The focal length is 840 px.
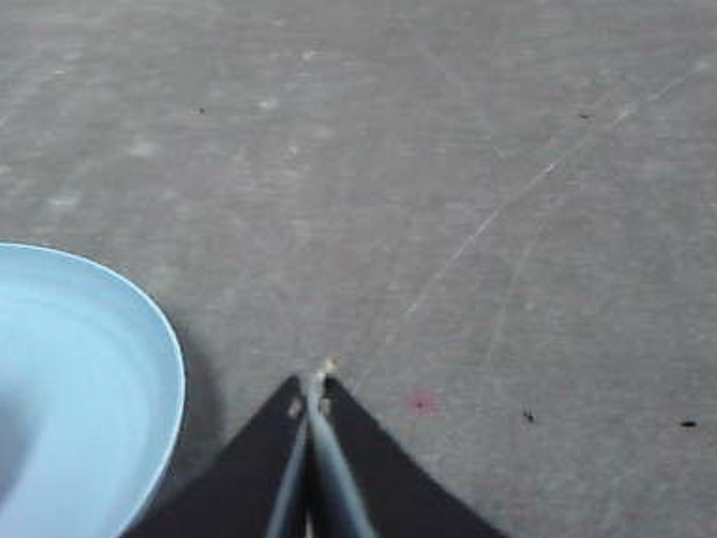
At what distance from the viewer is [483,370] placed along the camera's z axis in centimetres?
31.6

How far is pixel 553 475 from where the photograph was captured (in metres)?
0.28

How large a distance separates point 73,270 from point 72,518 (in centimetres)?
10.6

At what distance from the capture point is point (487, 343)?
0.33 meters

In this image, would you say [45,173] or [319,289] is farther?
[45,173]

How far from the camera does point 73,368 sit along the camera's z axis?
0.31 meters

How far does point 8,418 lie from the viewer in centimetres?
28.9

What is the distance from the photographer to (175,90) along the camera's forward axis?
52.1cm

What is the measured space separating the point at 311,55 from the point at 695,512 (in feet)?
1.30

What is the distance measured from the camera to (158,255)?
14.73 inches

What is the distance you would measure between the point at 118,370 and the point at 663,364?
7.83 inches

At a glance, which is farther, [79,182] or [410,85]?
[410,85]

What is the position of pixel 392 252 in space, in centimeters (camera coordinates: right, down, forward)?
(1.5, -0.8, 37.7)

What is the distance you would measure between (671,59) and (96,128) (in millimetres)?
366

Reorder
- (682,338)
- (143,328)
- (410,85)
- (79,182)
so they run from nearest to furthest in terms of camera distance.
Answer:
(143,328) < (682,338) < (79,182) < (410,85)

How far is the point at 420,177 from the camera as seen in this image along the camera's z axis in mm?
433

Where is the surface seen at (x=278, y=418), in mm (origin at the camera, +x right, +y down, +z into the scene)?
(-11, 20, 112)

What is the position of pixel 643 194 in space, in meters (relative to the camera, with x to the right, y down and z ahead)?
(0.138, -0.037, 0.418)

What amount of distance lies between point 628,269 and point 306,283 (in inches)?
5.41

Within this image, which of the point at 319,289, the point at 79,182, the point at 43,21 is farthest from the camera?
the point at 43,21

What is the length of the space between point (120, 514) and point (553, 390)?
0.15 m

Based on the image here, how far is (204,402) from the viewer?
0.30m
